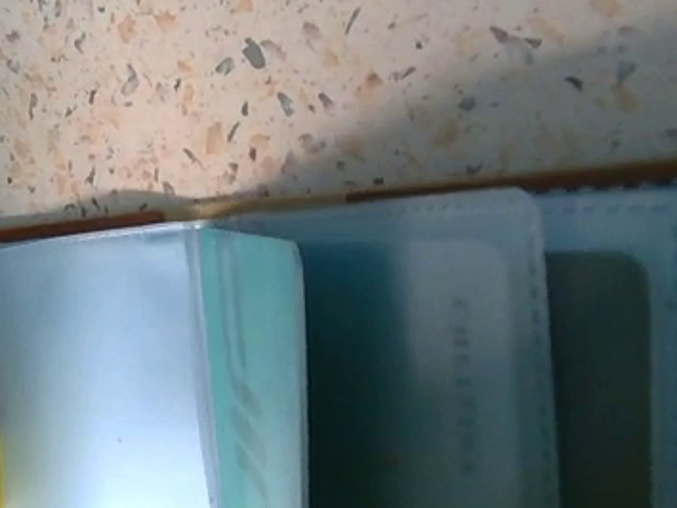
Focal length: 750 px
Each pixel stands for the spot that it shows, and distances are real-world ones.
What's the as-the-crow-flies distance from point (391, 308) to point (395, 207)?

0.012 m.

What is the depth value of point (338, 405)?

0.098 m.

Estimate how far from the lens point (534, 254) is.

0.082 m.

What depth would a depth sensor at the camera report for point (395, 207)?

0.092 m.

I'd like the distance from the camera to point (391, 308).

0.092 m.

What distance is point (502, 295) from the camera at?

0.084 m.

does the camera sit more than 0.038 m from point (569, 329)

Yes.

